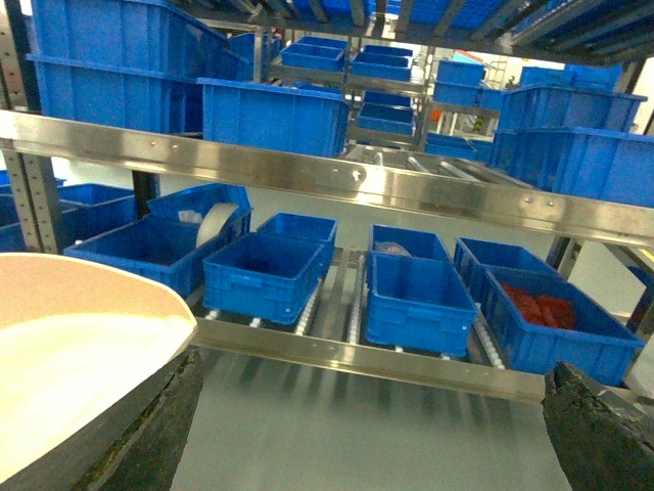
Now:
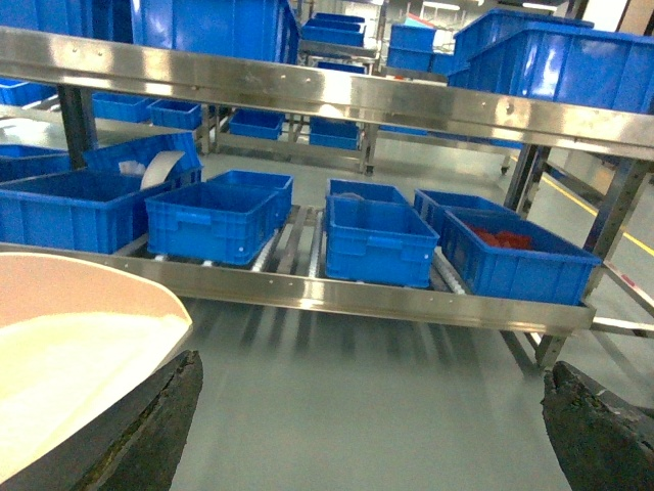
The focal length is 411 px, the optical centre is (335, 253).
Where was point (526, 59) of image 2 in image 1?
[572, 157]
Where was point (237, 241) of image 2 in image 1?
[284, 303]
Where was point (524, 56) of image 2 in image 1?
[570, 154]
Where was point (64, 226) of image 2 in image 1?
hidden
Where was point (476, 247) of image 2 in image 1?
[514, 319]
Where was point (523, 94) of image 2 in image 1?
[568, 189]
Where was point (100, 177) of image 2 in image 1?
[162, 227]
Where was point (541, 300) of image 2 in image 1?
hidden
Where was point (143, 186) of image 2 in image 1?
[200, 239]
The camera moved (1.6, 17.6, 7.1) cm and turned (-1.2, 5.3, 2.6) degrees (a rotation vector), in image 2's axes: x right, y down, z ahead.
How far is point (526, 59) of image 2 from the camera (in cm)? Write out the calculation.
In image 1: (572, 157)
Lens distortion: small
Corrected for the turn = (572, 157) rotated by (1.2, -5.3, -2.6) degrees = (520, 143)
Parallax in y = 143 − 59 = 84 px
Pixels from centre = 143 − 253 = -110 px
Depth = (focal length × move down − pixels from centre × move ahead) ÷ parallax = (411 × 17.6 − (-110) × 7.1) ÷ 84 = (7233.6 − (-781)) ÷ 84 = 8014.6 ÷ 84 = 95.4 cm
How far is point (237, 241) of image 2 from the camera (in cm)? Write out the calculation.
In image 1: (284, 303)
Lens distortion: small
Corrected for the turn = (284, 303) rotated by (1.2, -5.3, -2.6) degrees = (247, 298)
Parallax in y = 298 − 241 = 57 px
Pixels from centre = 298 − 253 = 45 px
Depth = (focal length × move down − pixels from centre × move ahead) ÷ parallax = (411 × 17.6 − 45 × 7.1) ÷ 57 = (7233.6 − 319.5) ÷ 57 = 6914.1 ÷ 57 = 121.3 cm
